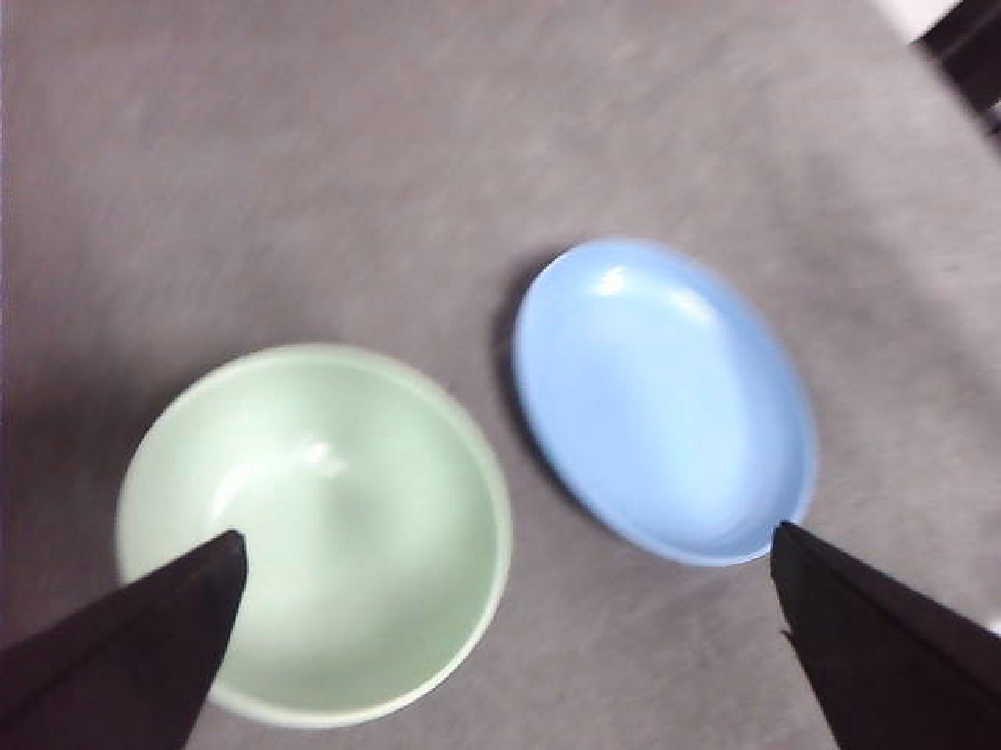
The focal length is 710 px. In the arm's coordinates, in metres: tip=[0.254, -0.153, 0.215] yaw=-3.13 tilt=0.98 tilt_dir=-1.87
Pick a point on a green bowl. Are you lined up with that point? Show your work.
Green bowl: pixel (360, 483)
Spot straight below the gripper: (304, 699)
Offset right in the image ≈ 0.010 m
Offset up in the image ≈ 0.091 m
Image right, in the arm's axes = (cos(yaw), sin(yaw)) = (cos(-3.13), sin(-3.13)) = (-1.000, -0.012)
Image up, in the arm's axes = (-sin(yaw), cos(yaw)) = (0.012, -1.000)
Move = offset right · image right + offset up · image up = 0.010 · (-1.000, -0.012) + 0.091 · (0.012, -1.000) = (-0.009, -0.091) m
Target = tip + move = (0.254, -0.153) + (-0.009, -0.091) = (0.245, -0.244) m
Distance to move = √((-0.009)² + (-0.091)²) = 0.091 m
Lined up (within 0.02 m)? 0.091 ≥ 0.02, so no
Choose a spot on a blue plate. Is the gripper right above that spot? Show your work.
Blue plate: pixel (665, 402)
Spot straight below the gripper: (304, 699)
Offset right in the image ≈ 0.184 m
Offset up in the image ≈ 0.170 m
Image right, in the arm's axes = (cos(yaw), sin(yaw)) = (cos(-3.13), sin(-3.13)) = (-1.000, -0.012)
Image up, in the arm's axes = (-sin(yaw), cos(yaw)) = (0.012, -1.000)
Move = offset right · image right + offset up · image up = 0.184 · (-1.000, -0.012) + 0.170 · (0.012, -1.000) = (-0.182, -0.172) m
Target = tip + move = (0.254, -0.153) + (-0.182, -0.172) = (0.072, -0.325) m
Distance to move = √((-0.182)² + (-0.172)²) = 0.250 m
Lined up (within 0.02 m)? 0.250 ≥ 0.02, so no
